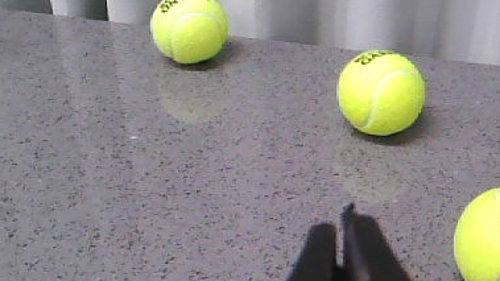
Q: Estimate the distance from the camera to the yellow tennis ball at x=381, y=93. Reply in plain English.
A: Its depth is about 474 mm.
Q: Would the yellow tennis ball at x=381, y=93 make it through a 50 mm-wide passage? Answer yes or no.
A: No.
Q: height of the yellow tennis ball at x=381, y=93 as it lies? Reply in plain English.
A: I'd say 63 mm.
